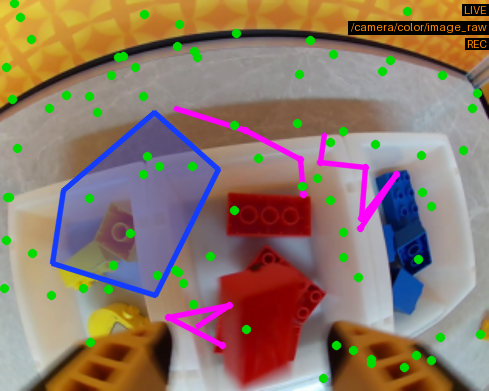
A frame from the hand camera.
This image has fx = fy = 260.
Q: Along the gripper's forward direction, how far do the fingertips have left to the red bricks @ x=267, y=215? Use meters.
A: 0.10
